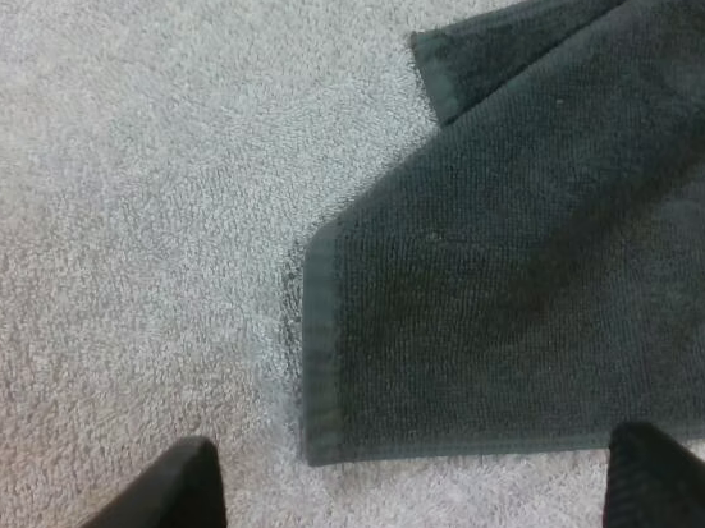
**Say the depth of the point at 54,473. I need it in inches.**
Roughly 10.7 inches.

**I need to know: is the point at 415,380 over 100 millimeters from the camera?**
Yes.

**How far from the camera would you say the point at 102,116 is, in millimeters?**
Roughly 304 millimeters.

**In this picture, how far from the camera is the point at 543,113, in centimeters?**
Roughly 32.8 centimeters.

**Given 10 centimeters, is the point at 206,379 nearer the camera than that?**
No.

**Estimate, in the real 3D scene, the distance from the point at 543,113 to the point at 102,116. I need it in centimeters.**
Roughly 17.6 centimeters.

